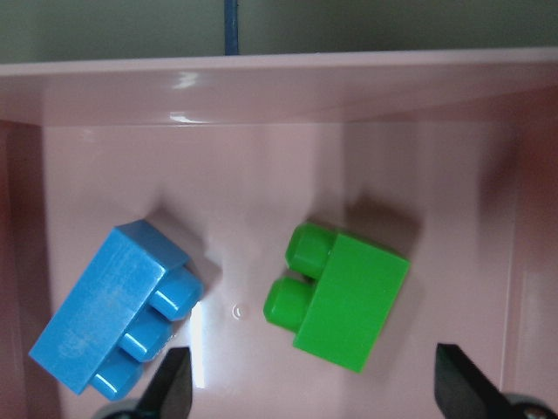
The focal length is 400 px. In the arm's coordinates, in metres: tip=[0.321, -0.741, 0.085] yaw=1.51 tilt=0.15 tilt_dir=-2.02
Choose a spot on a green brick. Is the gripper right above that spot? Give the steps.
Green brick: pixel (344, 297)
Going straight down, the gripper lands at: (317, 323)
Offset right in the picture ≈ 0.014 m
Offset up in the picture ≈ 0.014 m
Picture right, in the arm's axes = (cos(yaw), sin(yaw)) = (cos(1.51), sin(1.51)) = (0.061, 0.998)
Picture up, in the arm's axes = (-sin(yaw), cos(yaw)) = (-0.998, 0.061)
Move = offset right × picture right + offset up × picture up = 0.014 × (0.061, 0.998) + 0.014 × (-0.998, 0.061) = (-0.013, 0.015) m
New position = tip + move = (0.321, -0.741) + (-0.013, 0.015) = (0.308, -0.726) m
Distance to move = √((-0.013)² + 0.015²) = 0.01985 m
Lined up (within 0.02 m)? 0.01985 < 0.02, so yes
